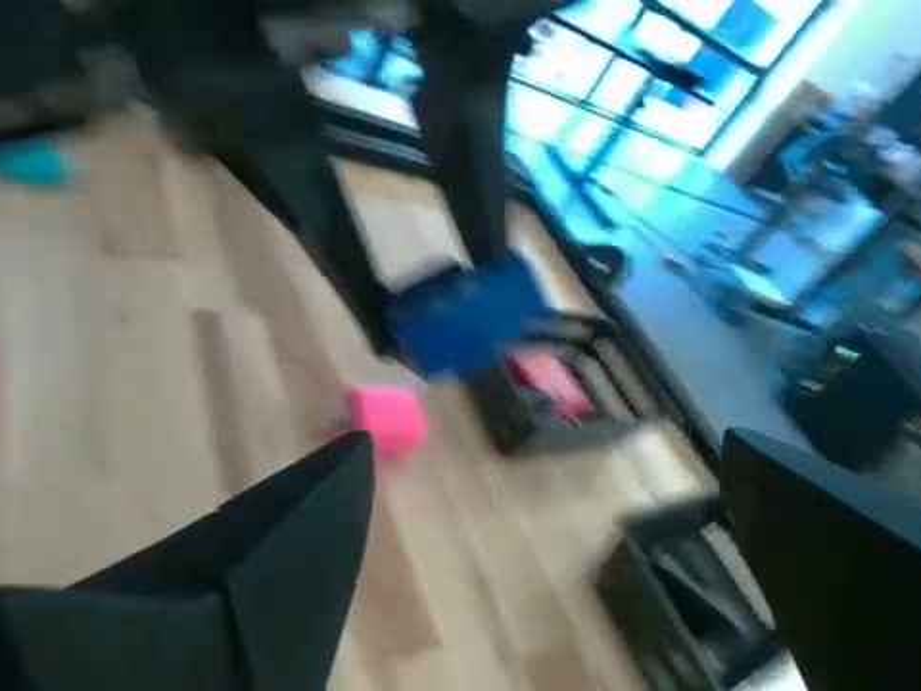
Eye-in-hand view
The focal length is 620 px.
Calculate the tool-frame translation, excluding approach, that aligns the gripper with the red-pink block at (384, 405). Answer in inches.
3.1 inches left, 4.1 inches down
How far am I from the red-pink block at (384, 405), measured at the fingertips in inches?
Roughly 10.4 inches
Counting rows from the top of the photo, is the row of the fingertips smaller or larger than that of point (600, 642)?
Smaller
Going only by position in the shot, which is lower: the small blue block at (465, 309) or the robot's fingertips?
The robot's fingertips
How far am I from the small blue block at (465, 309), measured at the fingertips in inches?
Roughly 1.8 inches
